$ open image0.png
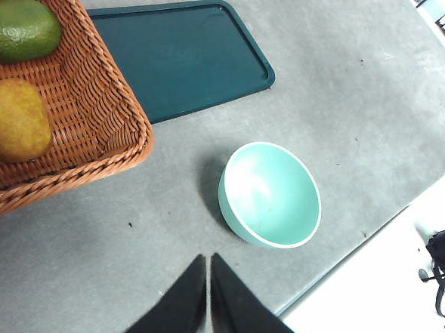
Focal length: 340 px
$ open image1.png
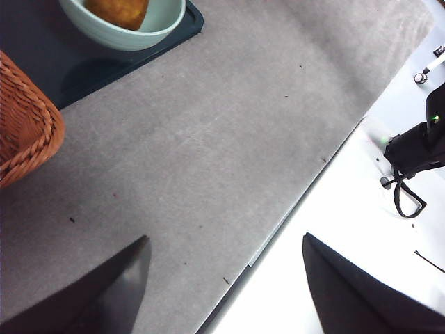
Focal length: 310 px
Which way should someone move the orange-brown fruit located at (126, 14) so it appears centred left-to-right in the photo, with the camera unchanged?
Right
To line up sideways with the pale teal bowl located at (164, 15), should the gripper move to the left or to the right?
Left
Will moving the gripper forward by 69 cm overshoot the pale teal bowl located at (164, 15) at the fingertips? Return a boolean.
True
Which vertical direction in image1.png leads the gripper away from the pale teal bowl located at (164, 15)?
Down
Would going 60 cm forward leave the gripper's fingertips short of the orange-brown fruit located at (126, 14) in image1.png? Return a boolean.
False
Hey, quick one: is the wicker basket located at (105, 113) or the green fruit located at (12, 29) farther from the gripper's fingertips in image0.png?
The green fruit
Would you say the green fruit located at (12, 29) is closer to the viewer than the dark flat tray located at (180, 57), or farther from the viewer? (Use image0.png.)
Closer
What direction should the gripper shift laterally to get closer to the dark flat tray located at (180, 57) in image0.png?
Left
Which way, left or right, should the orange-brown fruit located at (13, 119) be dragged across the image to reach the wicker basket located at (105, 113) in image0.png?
Right
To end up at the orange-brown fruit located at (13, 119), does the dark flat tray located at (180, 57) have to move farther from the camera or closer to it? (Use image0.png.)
Closer
